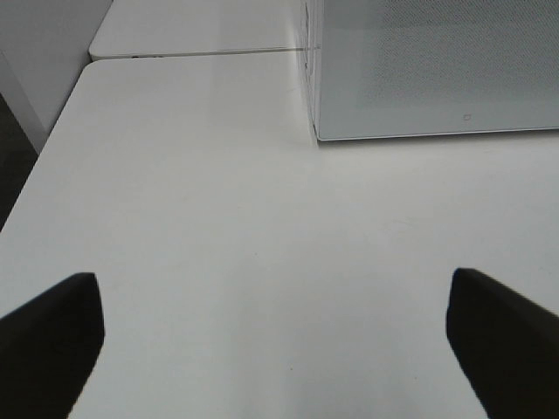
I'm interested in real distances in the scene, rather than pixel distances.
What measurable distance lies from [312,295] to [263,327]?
0.175 feet

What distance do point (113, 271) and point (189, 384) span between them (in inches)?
5.49

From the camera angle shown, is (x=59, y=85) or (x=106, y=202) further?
(x=59, y=85)

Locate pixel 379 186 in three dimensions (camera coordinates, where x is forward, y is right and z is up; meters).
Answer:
(0.478, 0.113, 0.005)

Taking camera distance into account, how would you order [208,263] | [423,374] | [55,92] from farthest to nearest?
[55,92], [208,263], [423,374]

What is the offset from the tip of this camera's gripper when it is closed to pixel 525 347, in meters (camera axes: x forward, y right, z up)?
(-0.031, 0.051, -0.001)

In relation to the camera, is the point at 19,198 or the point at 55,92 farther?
the point at 55,92

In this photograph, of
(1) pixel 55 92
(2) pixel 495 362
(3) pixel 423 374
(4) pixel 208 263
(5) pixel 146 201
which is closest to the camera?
(2) pixel 495 362

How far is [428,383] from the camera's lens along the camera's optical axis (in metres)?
0.340

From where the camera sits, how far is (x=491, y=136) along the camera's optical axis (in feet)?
1.704

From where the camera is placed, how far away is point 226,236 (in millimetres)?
443

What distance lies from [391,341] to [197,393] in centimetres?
16.3

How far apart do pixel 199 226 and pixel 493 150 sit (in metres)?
0.347

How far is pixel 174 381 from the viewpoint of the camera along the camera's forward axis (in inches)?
13.74

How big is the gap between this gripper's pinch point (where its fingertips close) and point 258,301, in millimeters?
282

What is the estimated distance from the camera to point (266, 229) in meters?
0.448

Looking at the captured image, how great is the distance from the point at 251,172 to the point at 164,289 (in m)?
0.168

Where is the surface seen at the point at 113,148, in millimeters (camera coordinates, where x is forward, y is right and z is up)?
(542, -205, 52)

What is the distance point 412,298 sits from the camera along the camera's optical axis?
1.271ft

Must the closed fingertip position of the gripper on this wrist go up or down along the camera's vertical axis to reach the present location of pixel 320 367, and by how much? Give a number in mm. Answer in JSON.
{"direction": "down", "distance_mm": 112}

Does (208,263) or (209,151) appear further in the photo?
(209,151)

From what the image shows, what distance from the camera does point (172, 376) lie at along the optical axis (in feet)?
1.154

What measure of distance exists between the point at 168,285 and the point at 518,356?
0.356 m

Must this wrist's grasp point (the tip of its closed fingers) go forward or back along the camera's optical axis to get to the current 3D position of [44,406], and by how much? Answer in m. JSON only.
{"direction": "back", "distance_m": 0.028}

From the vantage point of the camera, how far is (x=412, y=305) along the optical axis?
0.382 m

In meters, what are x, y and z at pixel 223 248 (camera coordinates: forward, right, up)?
(0.433, -0.055, -0.058)

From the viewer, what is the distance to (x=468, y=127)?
498mm
